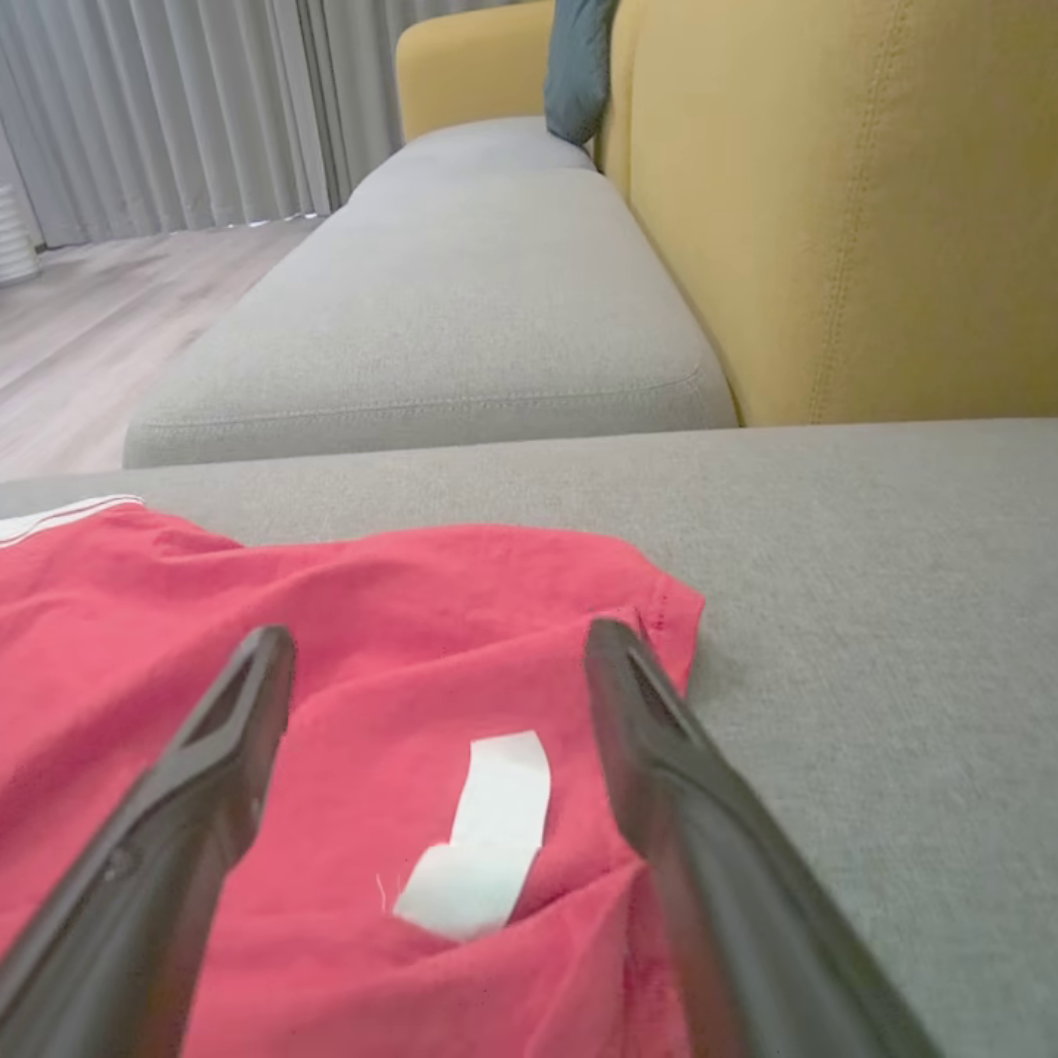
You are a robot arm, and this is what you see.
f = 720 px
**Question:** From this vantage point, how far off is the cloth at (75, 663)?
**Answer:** Approx. 284 mm

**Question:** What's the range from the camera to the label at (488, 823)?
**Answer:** Approx. 193 mm

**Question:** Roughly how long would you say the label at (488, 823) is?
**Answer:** Approx. 61 mm

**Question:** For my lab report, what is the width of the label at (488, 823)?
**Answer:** Approx. 24 mm

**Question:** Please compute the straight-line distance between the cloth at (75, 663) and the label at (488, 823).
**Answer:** Approx. 183 mm

